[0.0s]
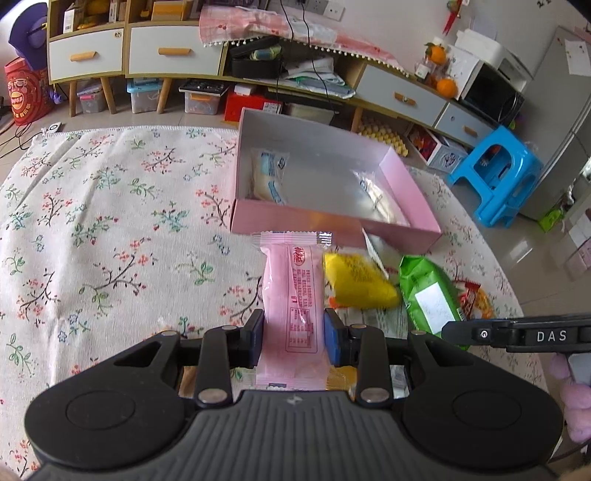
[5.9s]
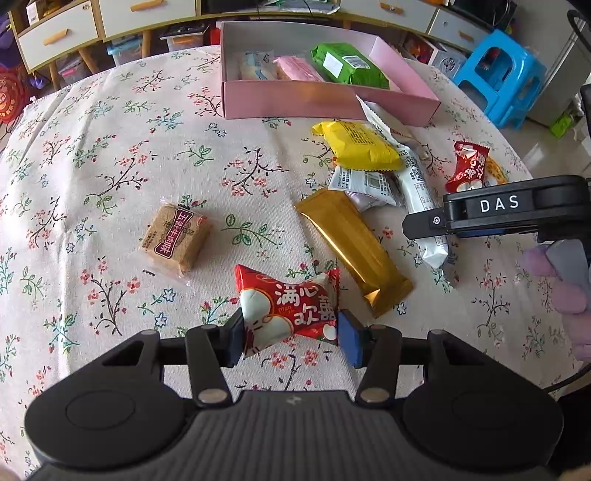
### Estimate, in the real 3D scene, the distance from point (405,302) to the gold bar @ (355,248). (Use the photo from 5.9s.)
5.7 centimetres

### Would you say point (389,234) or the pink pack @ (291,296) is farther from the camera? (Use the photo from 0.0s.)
Point (389,234)

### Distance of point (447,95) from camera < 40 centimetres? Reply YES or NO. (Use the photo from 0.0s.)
NO

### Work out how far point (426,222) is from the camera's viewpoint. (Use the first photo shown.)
33.1 centimetres

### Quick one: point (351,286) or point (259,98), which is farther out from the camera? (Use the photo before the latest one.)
Point (259,98)

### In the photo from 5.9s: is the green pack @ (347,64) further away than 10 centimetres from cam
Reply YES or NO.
YES

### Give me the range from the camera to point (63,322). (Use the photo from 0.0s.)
15.9 centimetres

